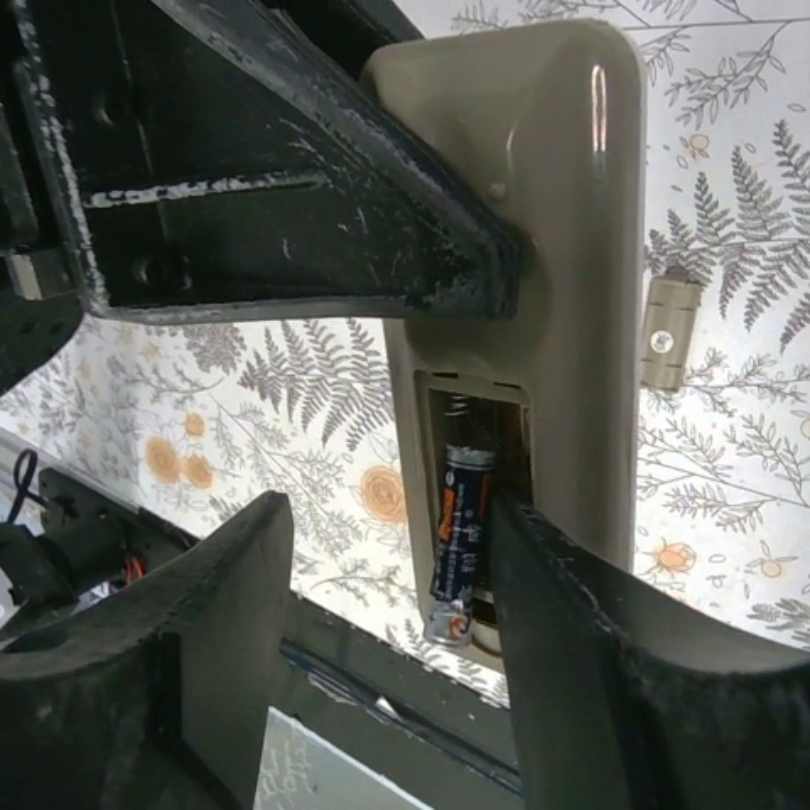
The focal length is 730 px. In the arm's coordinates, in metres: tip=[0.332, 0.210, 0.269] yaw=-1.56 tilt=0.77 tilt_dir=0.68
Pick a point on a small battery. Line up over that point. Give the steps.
Small battery: pixel (468, 463)
Spot straight below the gripper: (404, 493)
Offset right in the image ≈ 0.015 m
Offset up in the image ≈ 0.010 m
Image right, in the arm's axes = (cos(yaw), sin(yaw)) = (cos(-1.56), sin(-1.56)) = (0.011, -1.000)
Image up, in the arm's axes = (-sin(yaw), cos(yaw)) = (1.000, 0.011)
Move = offset right × image right + offset up × image up = 0.015 × (0.011, -1.000) + 0.010 × (1.000, 0.011) = (0.010, -0.015) m
Goal = tip + move = (0.332, 0.210) + (0.010, -0.015) = (0.342, 0.195) m
Distance to move = √(0.010² + (-0.015)²) = 0.018 m
Lined up before the move (within 0.02 m)? 0.018 < 0.02, so yes
